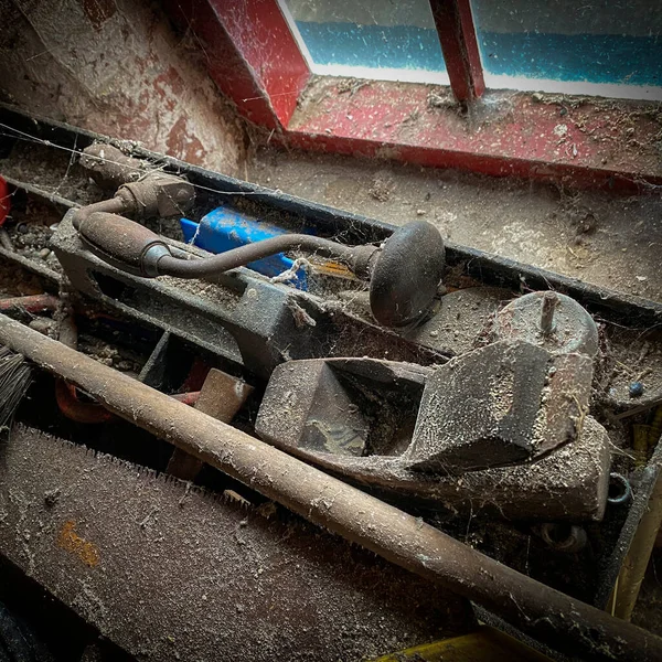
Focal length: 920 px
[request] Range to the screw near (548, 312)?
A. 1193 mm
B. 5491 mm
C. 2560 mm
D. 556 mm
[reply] D
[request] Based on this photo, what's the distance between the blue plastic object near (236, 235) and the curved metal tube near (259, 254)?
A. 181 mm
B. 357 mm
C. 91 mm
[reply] C
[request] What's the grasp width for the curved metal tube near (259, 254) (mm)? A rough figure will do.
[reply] 11 mm.
